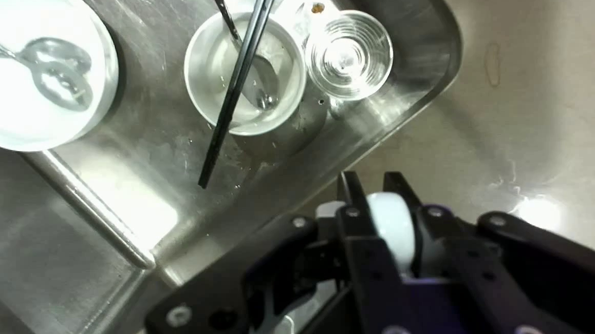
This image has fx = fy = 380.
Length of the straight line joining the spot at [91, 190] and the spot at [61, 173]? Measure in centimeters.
around 3.6 centimeters
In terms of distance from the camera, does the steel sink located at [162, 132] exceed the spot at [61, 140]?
yes
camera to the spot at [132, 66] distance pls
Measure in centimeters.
around 42.2 centimeters
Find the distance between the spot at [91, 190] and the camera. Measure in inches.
around 17.7 inches
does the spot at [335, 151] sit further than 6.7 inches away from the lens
yes
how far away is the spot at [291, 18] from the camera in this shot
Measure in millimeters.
around 395 millimeters
